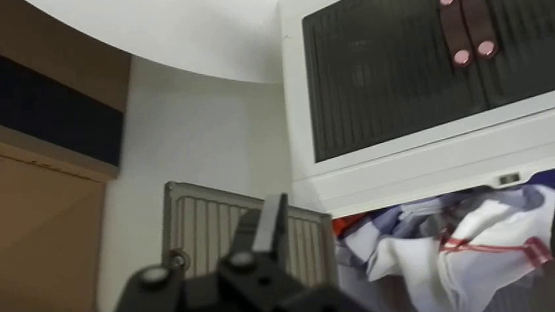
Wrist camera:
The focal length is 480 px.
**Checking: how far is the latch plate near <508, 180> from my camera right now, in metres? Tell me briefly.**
The latch plate near <508, 180> sits 0.408 metres from the camera.

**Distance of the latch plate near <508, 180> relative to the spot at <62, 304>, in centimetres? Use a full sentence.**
A string stretched from the spot at <62, 304> to the latch plate near <508, 180> would measure 98.5 centimetres.

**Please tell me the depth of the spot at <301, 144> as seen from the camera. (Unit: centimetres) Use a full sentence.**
The estimated depth of the spot at <301, 144> from the camera is 56.6 centimetres.

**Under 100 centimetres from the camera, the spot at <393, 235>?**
Yes

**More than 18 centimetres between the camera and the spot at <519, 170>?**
Yes

